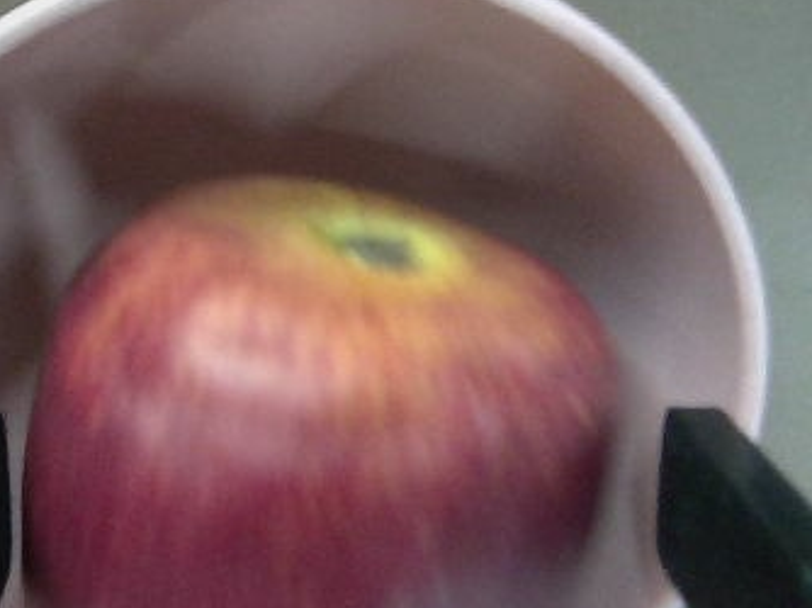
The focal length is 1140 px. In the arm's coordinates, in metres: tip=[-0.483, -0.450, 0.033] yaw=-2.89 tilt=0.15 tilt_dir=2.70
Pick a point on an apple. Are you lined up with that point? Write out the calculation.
Apple: at (322, 417)
Where the gripper would land: (330, 452)
Offset right in the picture ≈ -0.006 m
Offset up in the picture ≈ 0.022 m
Picture right, in the arm's axes = (cos(yaw), sin(yaw)) = (cos(-2.89), sin(-2.89)) = (-0.969, -0.249)
Picture up, in the arm's axes = (-sin(yaw), cos(yaw)) = (0.249, -0.969)
Move = offset right × picture right + offset up × picture up = -0.006 × (-0.969, -0.249) + 0.022 × (0.249, -0.969) = (0.011, -0.020) m
Goal = tip + move = (-0.483, -0.450) + (0.011, -0.020) = (-0.472, -0.470) m
Distance to move = √(0.011² + (-0.020)²) = 0.023 m
Lined up (within 0.02 m)? 0.023 ≥ 0.02, so no
